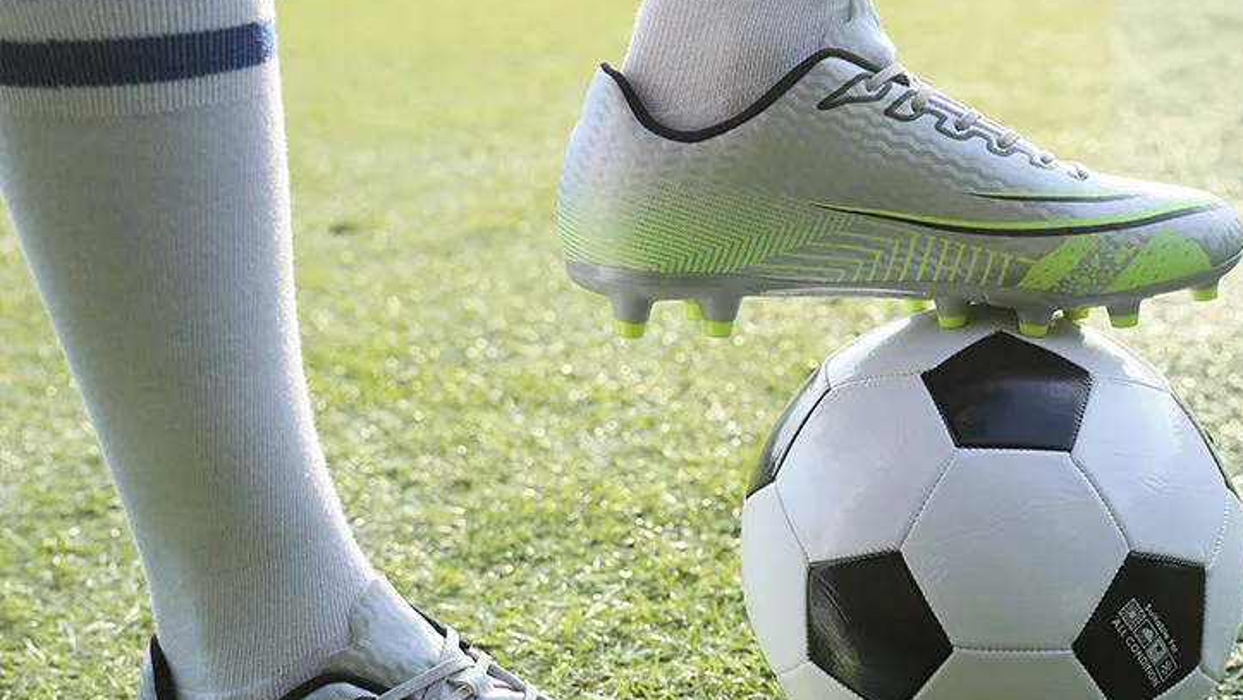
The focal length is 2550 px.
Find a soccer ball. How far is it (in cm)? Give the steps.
Position in the image: (992, 556)
Edges: (752, 480), (1233, 635)
Size in pixels = √((1233 - 752)² + (635 - 480)²) = 505 px
Real size ≈ 21.8 cm
Distance from the camera = focal length · real size / size in pixels = 2550 · 21.8 / 505 = 110.1 cm
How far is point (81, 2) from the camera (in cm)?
90.6
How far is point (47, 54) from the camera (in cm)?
90.5
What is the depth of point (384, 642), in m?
1.027
